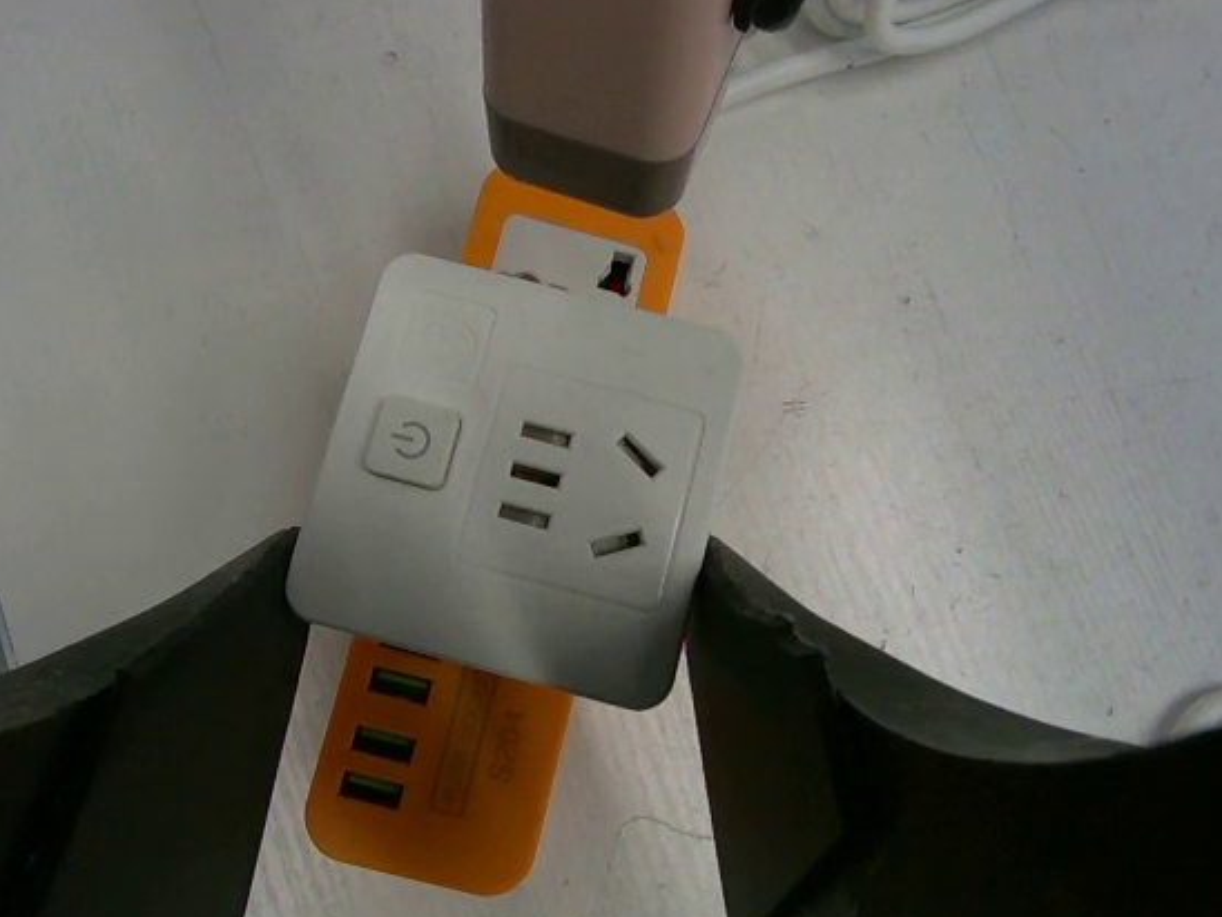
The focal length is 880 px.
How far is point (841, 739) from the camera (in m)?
0.073
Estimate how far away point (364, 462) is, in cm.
12.9
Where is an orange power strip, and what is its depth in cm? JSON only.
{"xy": [431, 790], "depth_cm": 17.5}
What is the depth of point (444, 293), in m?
0.135
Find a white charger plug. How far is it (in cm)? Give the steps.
Position in the image: (511, 512)
Endpoints: (333, 431), (707, 526)
Apparent size = √((707 - 333)² + (526 - 431)²) = 386 px
Real size ≈ 5.7 cm
Depth = focal length × real size / apparent size = 880 × 5.7 / 386 = 13.0 cm
